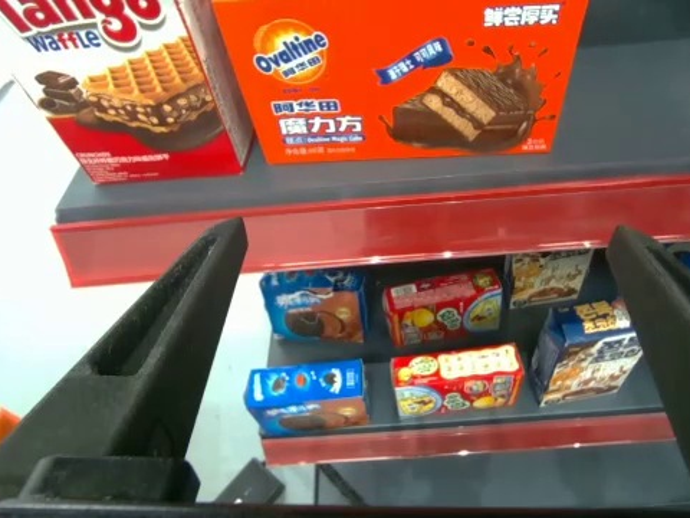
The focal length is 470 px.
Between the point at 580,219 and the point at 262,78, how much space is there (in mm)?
169

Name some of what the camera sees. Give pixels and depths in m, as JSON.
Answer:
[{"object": "orange box", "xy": [397, 79], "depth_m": 0.219}]

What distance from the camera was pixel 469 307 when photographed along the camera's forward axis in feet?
1.674

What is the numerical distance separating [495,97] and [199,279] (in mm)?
175

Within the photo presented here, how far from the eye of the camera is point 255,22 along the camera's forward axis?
21.2 centimetres

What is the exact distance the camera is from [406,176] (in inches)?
9.46

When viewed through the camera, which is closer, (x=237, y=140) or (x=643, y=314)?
(x=643, y=314)

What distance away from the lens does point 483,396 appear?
1.581 feet

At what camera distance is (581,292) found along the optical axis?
565mm

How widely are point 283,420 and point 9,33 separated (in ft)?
1.280

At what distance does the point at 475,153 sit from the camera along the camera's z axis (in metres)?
0.243

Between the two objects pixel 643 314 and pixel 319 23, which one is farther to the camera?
pixel 319 23

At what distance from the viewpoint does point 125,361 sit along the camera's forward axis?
0.088 metres

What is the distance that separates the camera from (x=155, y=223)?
0.266m

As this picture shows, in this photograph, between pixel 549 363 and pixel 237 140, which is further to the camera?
pixel 549 363

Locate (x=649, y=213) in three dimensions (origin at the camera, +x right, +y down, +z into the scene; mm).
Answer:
(148, -22, 215)

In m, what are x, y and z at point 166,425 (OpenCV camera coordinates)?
(-0.032, 0.030, 0.086)

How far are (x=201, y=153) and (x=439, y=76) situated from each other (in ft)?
0.438
